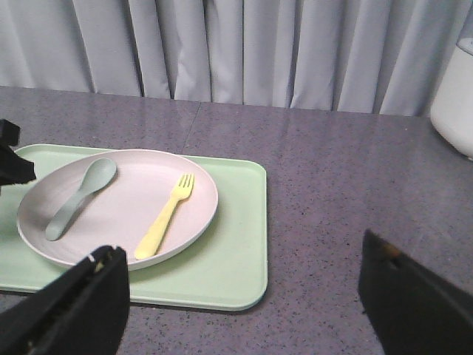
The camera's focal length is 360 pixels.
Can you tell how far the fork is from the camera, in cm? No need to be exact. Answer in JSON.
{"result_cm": 40}

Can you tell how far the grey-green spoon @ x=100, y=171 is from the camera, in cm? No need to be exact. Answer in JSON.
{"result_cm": 51}

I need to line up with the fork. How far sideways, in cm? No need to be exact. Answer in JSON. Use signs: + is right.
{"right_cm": -10}

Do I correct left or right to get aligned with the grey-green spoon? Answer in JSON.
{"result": "left"}

